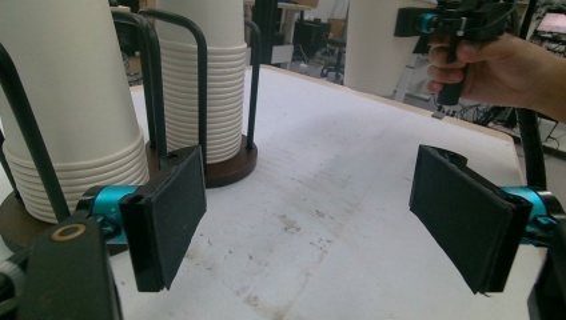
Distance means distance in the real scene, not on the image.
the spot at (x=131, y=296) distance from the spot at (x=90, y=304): 13.9 centimetres
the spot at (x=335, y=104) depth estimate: 50.2 centimetres
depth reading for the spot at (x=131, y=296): 15.7 centimetres
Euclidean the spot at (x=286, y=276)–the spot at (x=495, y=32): 27.8 centimetres
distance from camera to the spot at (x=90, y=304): 4.2 centimetres
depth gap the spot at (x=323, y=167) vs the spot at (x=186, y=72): 9.0 centimetres
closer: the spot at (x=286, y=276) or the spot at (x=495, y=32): the spot at (x=286, y=276)
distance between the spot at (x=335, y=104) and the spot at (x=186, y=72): 33.0 centimetres
